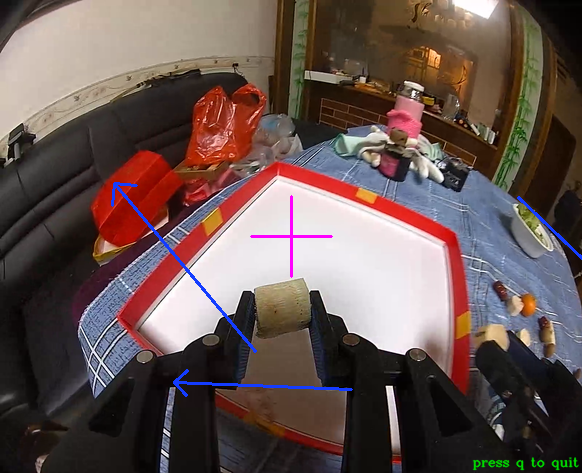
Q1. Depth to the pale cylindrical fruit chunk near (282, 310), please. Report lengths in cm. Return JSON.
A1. {"value_cm": 10.1}

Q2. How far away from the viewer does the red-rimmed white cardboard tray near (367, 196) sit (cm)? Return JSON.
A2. {"value_cm": 26.0}

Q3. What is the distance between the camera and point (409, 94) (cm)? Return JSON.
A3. {"value_cm": 35.3}

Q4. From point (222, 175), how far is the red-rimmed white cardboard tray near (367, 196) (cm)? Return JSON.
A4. {"value_cm": 59.4}

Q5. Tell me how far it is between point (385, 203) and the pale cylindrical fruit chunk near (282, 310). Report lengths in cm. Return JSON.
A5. {"value_cm": 21.5}

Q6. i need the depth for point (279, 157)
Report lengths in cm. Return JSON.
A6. {"value_cm": 94.2}

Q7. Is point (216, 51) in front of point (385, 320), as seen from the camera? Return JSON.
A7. {"value": false}

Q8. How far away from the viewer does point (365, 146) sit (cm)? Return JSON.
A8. {"value_cm": 37.2}

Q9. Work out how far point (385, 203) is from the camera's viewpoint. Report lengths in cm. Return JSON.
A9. {"value_cm": 25.4}

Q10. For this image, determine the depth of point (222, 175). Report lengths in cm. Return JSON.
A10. {"value_cm": 73.9}

